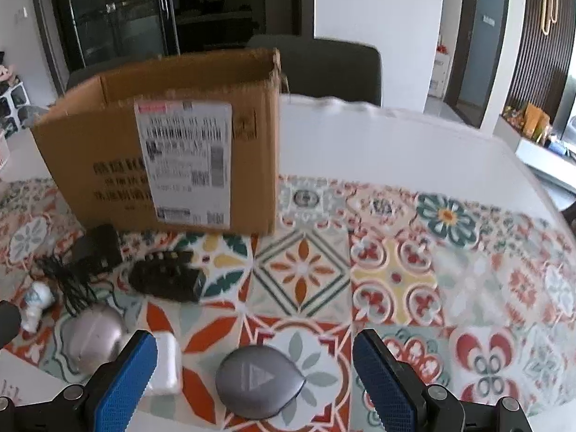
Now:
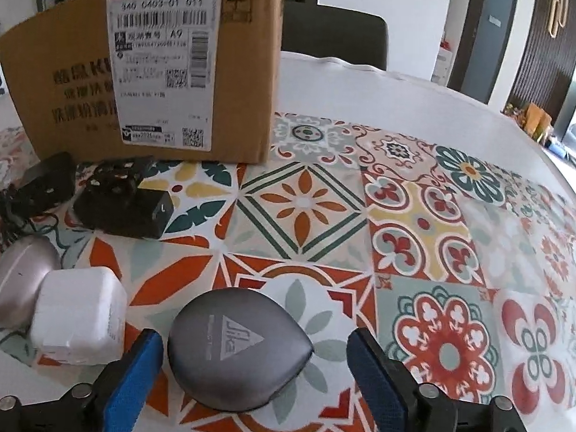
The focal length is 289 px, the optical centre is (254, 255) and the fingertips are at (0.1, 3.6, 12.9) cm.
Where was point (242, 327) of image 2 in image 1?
[261, 370]
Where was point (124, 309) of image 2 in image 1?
[180, 357]
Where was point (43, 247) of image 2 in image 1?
[110, 313]
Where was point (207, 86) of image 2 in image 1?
[225, 184]
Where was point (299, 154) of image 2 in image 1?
[299, 222]
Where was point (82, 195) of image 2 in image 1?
[134, 270]
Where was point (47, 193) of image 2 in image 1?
[102, 266]
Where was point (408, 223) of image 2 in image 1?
[383, 279]
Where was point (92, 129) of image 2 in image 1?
[130, 208]
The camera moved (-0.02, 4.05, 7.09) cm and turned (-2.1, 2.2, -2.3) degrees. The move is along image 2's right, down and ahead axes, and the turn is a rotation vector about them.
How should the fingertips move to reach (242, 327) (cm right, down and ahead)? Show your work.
Match in image 1: (261, 370)
Lens distortion: too large to triangulate
Estimated depth ≈ 11.2 cm
Right of the camera = (x − centre x) × depth ÷ focal length = (242 − 254) × 11.2 ÷ 289 = -0.5 cm
Down from the camera = (y − centre y) × depth ÷ focal length = (327 − 255) × 11.2 ÷ 289 = 2.8 cm
From the fingertips = (right, down, depth) − fingertips = (-0.5, 2.8, 11.2) − (0.1, 3.6, 12.9) = (-0.6, -0.8, -1.7) cm
If I closed now, would that point be between the fingertips? maybe
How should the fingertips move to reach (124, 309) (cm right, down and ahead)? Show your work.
Match in image 1: (180, 357)
Lens distortion: too large to triangulate
Estimated depth ≈ 13.8 cm
Right of the camera ≈ -6.8 cm
Down from the camera ≈ 2.8 cm
From the fingertips = (right, down, depth) − fingertips = (-6.8, 2.8, 13.8) − (0.1, 3.6, 12.9) = (-6.9, -0.8, 0.9) cm
If I closed now, would that point be between the fingertips? no
